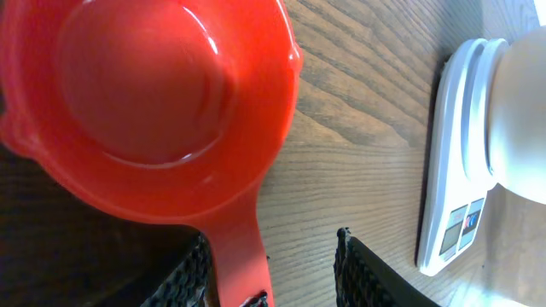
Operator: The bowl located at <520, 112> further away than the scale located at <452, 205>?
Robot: No
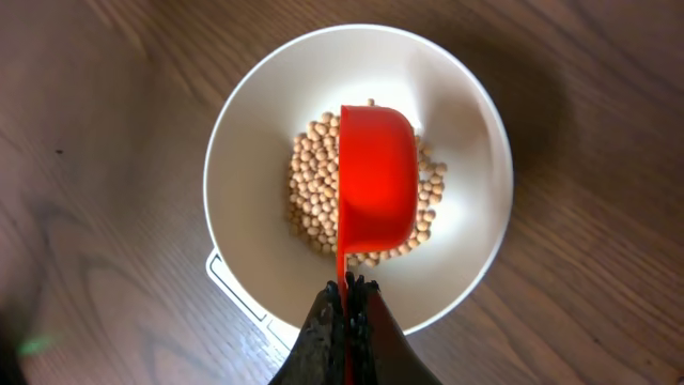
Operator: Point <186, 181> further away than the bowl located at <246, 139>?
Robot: Yes
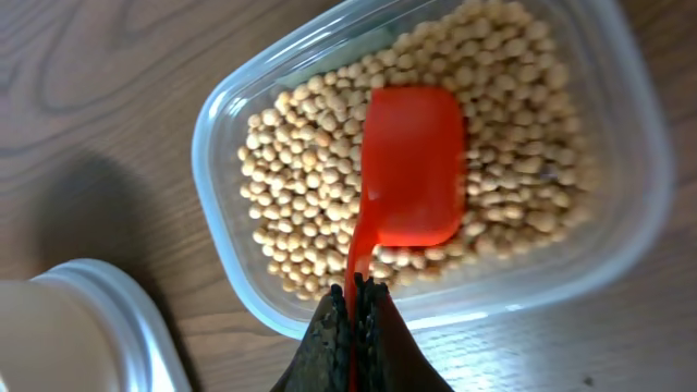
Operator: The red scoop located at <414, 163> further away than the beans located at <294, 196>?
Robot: No
